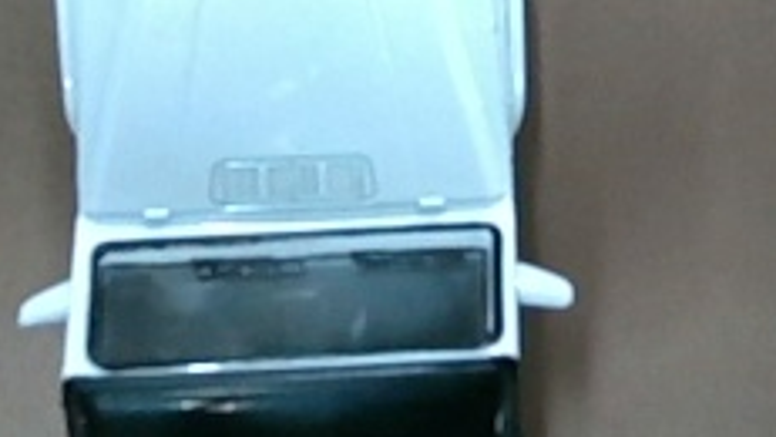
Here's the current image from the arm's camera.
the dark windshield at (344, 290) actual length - 1.5 in.
